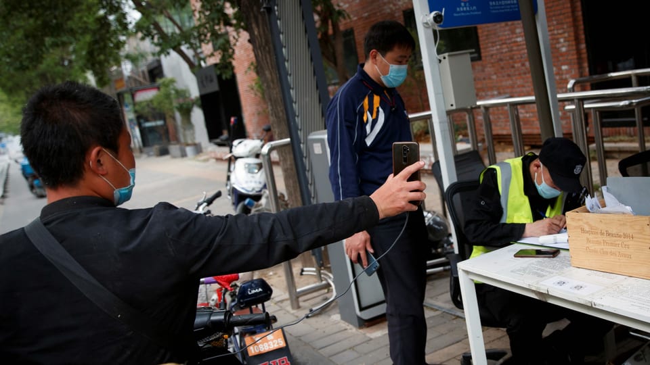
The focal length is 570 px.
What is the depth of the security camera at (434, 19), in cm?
334.0
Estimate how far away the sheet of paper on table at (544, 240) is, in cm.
279.7
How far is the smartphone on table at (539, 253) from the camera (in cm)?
269.3
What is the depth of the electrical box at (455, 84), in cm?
355.5
